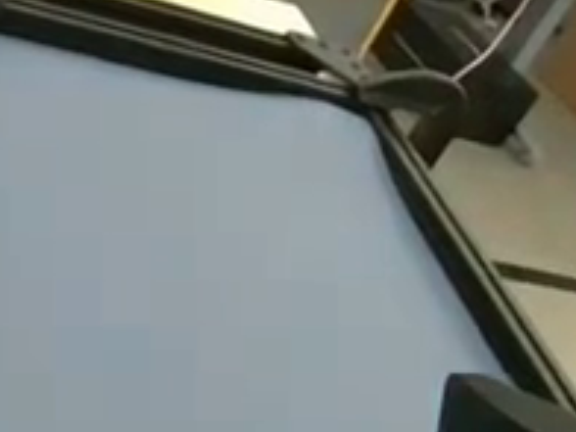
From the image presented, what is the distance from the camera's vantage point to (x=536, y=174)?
10.018ft

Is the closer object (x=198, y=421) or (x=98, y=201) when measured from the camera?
(x=198, y=421)

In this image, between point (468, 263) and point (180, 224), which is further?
point (468, 263)

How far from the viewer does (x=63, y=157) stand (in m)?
0.495

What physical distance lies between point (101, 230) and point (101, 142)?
0.081 metres

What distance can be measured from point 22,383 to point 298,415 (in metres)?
0.128

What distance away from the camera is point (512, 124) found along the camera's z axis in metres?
3.115

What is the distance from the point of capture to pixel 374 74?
0.705 m

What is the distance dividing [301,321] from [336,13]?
2.868m

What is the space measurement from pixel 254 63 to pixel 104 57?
11.1 centimetres

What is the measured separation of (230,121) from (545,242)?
2.204 metres

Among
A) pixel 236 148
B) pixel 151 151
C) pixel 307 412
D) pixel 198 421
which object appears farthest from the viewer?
pixel 236 148

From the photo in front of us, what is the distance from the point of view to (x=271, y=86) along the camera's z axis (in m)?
0.668

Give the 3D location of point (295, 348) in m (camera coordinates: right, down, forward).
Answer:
(0.002, 0.064, 0.463)

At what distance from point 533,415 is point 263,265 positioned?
41.0cm

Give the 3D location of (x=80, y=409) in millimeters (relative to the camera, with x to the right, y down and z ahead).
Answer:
(-82, 77, 365)

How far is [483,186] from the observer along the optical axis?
9.252 ft

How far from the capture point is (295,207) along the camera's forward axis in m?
0.570

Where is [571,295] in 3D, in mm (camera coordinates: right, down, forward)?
(685, 201, 2530)

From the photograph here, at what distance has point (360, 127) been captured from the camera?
69.8 centimetres

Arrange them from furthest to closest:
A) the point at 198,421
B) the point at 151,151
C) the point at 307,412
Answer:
the point at 151,151 > the point at 307,412 > the point at 198,421

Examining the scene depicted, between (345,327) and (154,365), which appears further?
(345,327)

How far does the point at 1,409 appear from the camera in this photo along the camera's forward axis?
0.345 meters
